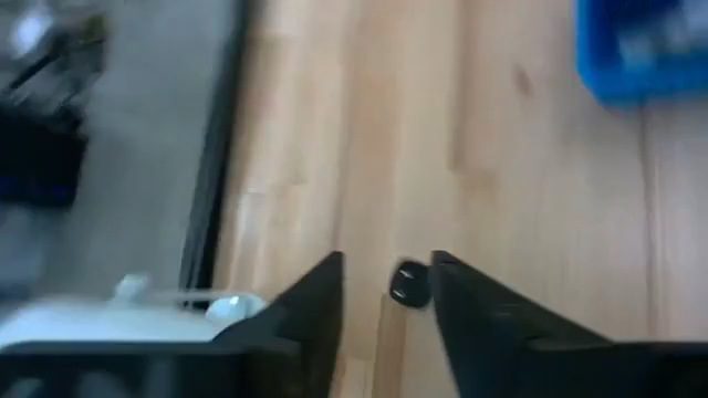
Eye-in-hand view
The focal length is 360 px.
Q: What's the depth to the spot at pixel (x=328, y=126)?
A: Roughly 33.4 centimetres
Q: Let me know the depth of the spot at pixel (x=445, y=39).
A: Roughly 29.6 centimetres
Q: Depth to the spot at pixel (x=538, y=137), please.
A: Roughly 24.8 centimetres
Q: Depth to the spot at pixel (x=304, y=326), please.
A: Roughly 6.2 centimetres
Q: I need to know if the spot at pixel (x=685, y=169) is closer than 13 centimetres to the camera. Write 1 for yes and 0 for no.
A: 0
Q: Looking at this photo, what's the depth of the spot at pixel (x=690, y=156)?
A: Roughly 20.8 centimetres
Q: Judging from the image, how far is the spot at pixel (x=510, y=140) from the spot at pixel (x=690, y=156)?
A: Roughly 10.0 centimetres
